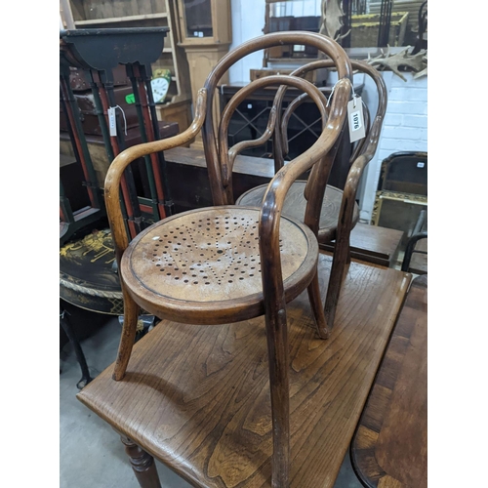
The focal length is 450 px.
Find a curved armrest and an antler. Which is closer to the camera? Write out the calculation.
Curved armrest: at (136, 154), depth ≈ 76.2 cm
Antler: at (401, 61), depth ≈ 172.2 cm
Compare the depths: 76.2 < 172.2
Answer: curved armrest
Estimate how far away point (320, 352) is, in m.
0.918
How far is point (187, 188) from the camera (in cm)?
162.0
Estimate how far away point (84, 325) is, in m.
1.449
